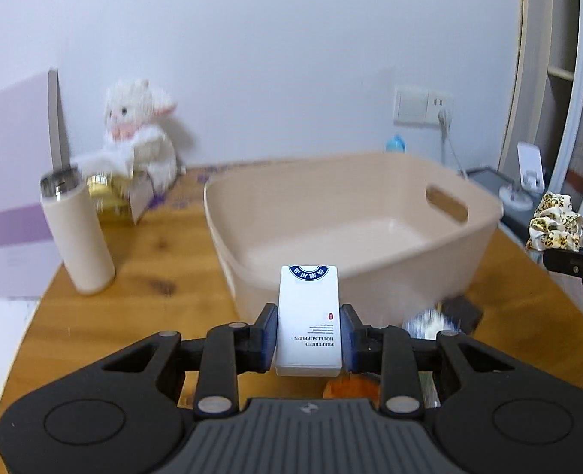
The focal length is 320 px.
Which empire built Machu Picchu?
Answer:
The Inca Empire
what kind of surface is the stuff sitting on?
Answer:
It's sitting on a brown wood-look tabletop.
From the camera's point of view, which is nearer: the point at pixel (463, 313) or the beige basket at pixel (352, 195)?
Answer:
the point at pixel (463, 313)
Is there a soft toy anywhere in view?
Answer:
Yes, there's a white plush toy at the back left.
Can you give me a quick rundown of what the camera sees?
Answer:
A black gripper is at the bottom of the view with a white bottle with blue markings between its fingers. Behind it is a large beige bin on a wooden surface, with a few small items near the bin's front. A white plush toy and a pale cylindrical container are off to the left.
